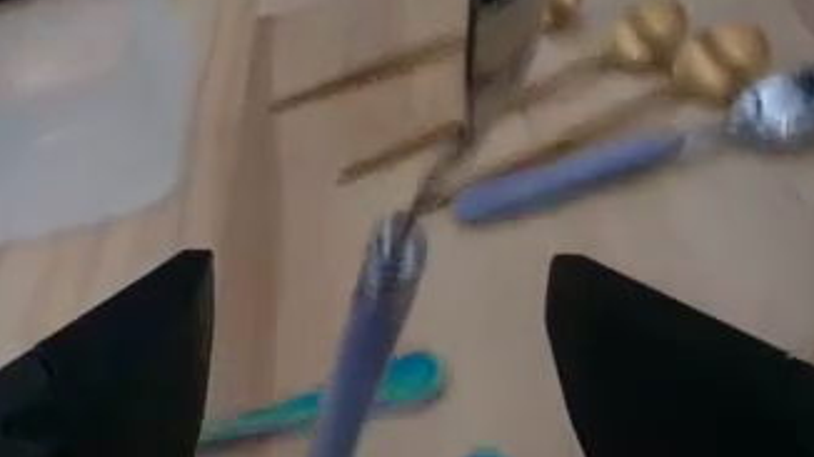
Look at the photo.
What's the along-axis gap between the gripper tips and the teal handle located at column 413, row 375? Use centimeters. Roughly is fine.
~14 centimeters

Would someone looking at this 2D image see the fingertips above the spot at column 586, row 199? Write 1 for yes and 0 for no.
0

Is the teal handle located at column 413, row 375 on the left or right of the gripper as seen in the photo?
right

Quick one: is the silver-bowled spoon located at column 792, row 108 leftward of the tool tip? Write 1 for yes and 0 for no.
0

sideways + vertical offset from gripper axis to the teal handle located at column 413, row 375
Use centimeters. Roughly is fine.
right: 2 centimeters, then down: 11 centimeters

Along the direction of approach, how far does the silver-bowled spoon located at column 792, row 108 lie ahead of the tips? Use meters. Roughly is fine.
~0.21 meters

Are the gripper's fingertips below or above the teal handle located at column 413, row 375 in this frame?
above

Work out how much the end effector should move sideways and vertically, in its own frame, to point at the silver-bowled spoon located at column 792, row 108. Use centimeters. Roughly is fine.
right: 17 centimeters, then down: 3 centimeters

